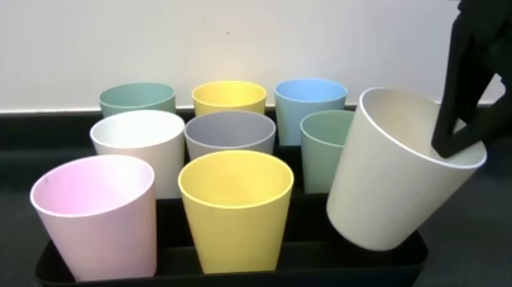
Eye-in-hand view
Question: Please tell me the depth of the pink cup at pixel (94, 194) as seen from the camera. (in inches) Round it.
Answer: 12 inches.

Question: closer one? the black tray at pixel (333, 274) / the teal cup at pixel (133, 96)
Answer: Pretty sure it's the black tray.

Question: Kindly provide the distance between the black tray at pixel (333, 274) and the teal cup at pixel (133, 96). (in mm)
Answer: roughly 286 millimeters

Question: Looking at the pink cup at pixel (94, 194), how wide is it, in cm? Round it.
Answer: About 7 centimeters across.

